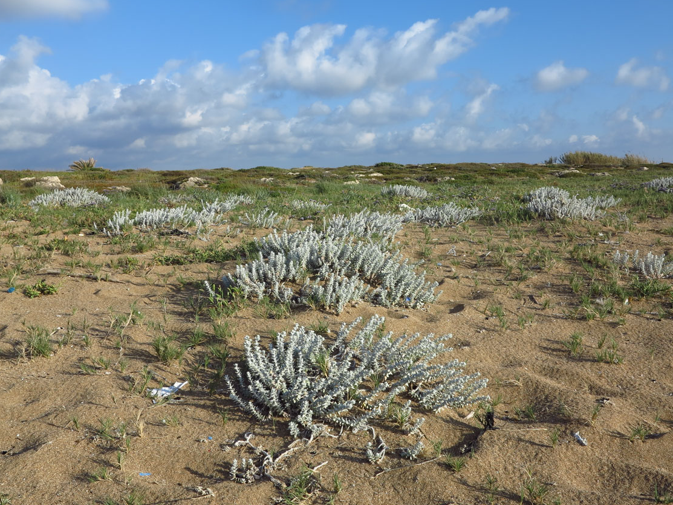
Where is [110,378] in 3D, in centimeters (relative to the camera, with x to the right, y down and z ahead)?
(-149, 83, 320)

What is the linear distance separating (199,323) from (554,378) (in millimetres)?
2674

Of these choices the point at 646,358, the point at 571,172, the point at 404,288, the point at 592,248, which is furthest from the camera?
the point at 571,172

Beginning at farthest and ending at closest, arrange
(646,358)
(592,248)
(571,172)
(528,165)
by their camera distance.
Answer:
(528,165), (571,172), (592,248), (646,358)

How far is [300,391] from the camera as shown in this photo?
2.94 metres

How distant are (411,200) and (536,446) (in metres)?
8.86

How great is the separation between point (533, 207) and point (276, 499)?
7.17 m

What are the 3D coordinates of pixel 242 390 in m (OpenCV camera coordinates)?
(-0.61, 0.89, 3.16)

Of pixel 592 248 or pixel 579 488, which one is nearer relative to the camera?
pixel 579 488

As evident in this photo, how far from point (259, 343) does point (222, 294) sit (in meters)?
1.07

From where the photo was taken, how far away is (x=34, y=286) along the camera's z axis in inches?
180

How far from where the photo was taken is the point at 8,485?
2.28 metres

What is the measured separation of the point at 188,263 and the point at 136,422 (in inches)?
117

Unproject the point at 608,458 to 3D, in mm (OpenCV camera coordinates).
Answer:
(1439, 1091, 2705)

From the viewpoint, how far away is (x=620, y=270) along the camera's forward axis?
18.3 feet

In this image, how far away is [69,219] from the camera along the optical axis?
24.4 feet

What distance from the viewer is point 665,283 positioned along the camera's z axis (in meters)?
5.09

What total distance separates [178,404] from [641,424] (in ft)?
9.09

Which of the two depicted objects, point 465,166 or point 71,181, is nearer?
point 71,181

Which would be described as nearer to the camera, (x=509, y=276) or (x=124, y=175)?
(x=509, y=276)

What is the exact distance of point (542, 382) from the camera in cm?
337

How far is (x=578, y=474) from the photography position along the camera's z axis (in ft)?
8.47

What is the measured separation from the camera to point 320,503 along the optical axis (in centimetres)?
233
